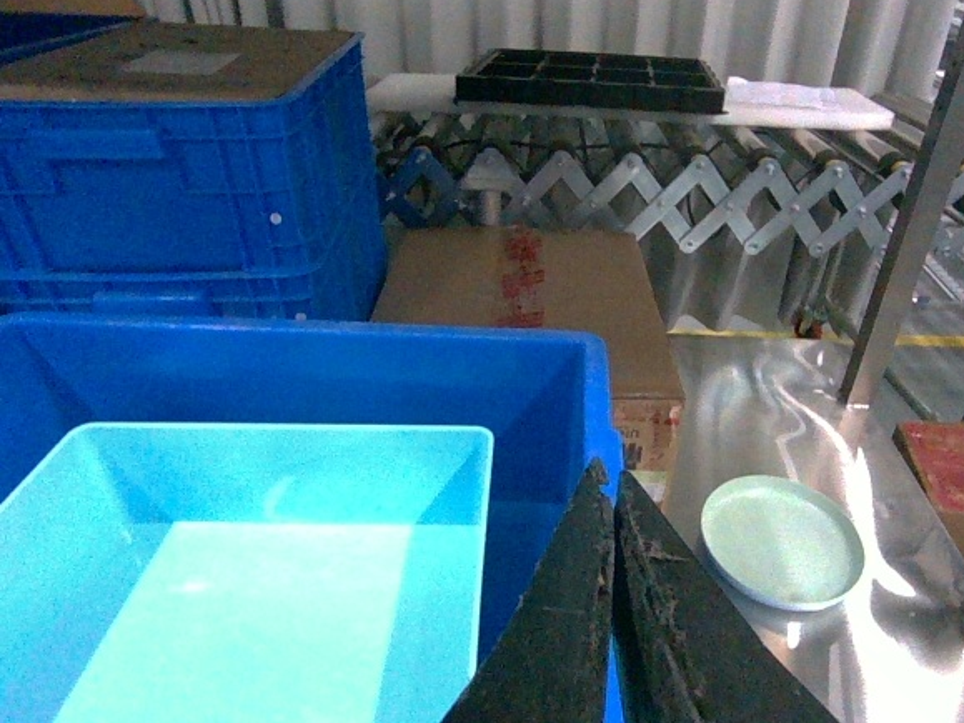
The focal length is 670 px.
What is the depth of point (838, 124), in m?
1.251
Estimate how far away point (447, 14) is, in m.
1.622
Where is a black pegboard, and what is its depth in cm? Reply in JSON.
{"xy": [508, 75], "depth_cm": 127.2}
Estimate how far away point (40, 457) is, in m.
0.554
